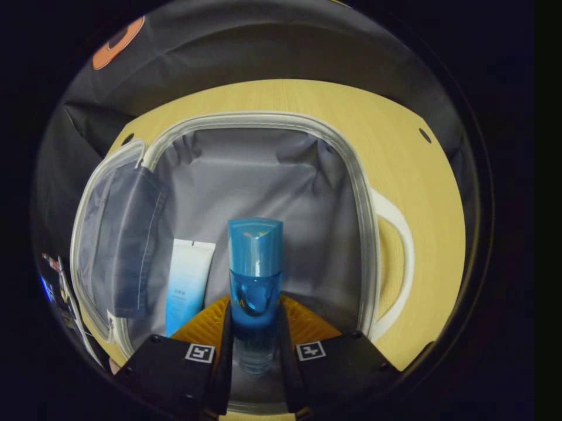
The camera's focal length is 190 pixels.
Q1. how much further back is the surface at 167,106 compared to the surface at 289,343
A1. 28 centimetres

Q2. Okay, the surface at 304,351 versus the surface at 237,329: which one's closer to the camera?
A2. The surface at 304,351

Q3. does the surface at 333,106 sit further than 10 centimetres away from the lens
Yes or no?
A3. Yes

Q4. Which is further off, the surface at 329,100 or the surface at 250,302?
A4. The surface at 329,100

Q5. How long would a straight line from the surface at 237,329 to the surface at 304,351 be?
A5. 6 centimetres

